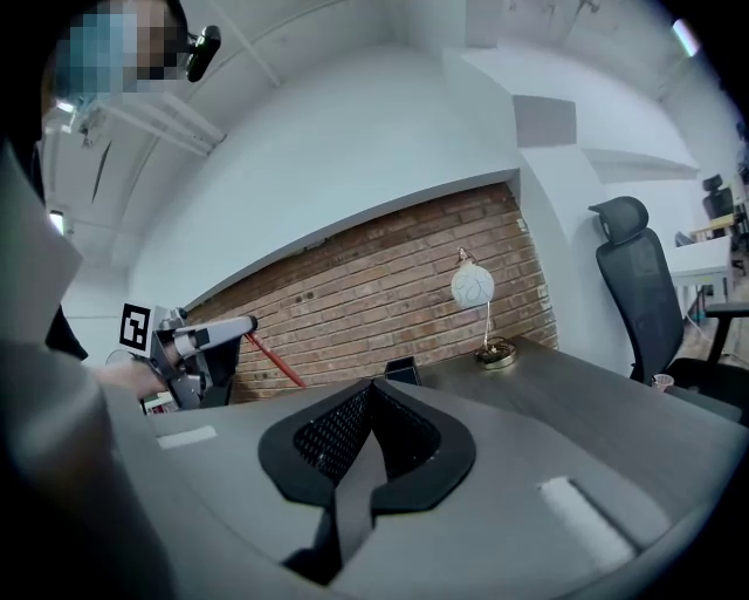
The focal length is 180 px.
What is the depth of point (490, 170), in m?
0.540
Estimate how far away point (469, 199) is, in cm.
68.1
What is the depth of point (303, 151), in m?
0.717
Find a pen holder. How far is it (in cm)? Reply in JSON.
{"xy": [402, 370], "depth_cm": 45.9}
